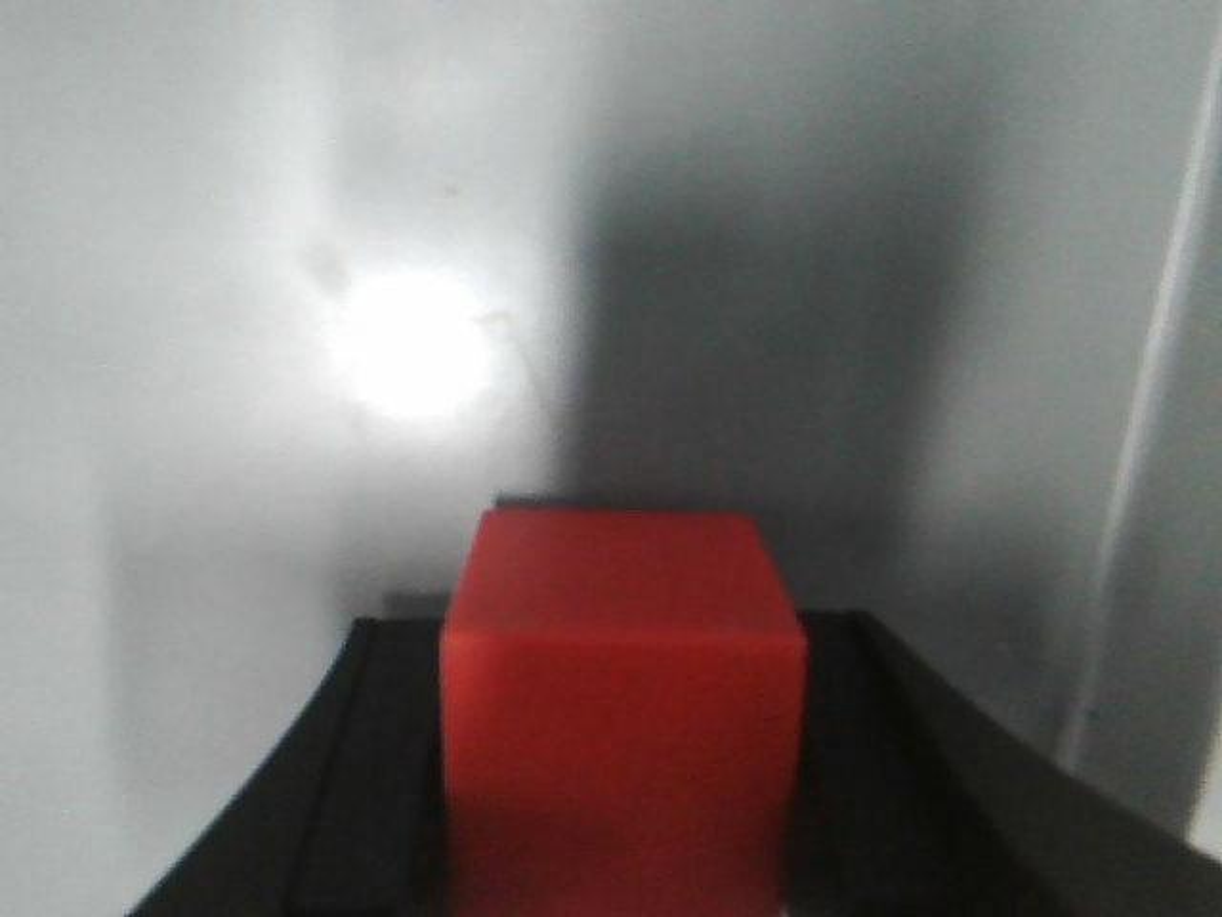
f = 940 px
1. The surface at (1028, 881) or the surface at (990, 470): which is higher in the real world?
The surface at (1028, 881)
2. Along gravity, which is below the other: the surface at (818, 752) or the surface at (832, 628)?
The surface at (832, 628)
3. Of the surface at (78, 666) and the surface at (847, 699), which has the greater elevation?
The surface at (847, 699)
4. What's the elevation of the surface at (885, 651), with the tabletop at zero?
3.4 cm
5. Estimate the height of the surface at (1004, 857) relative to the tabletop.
7.0 cm
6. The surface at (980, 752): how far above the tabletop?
5.4 cm
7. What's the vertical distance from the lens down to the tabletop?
12.9 cm
